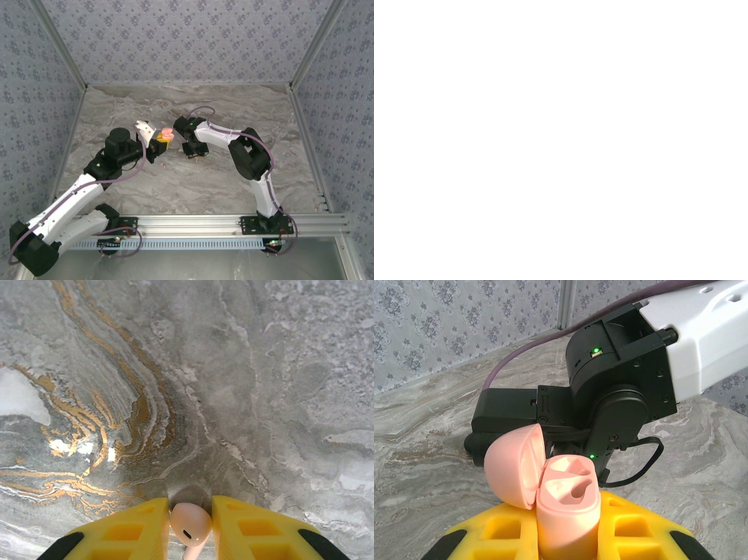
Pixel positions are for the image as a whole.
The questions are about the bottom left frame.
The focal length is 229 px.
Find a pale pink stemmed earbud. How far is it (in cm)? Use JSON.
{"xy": [190, 524], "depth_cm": 8.6}
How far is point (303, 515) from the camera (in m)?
0.097
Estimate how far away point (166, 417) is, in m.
0.079
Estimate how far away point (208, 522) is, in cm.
8.9
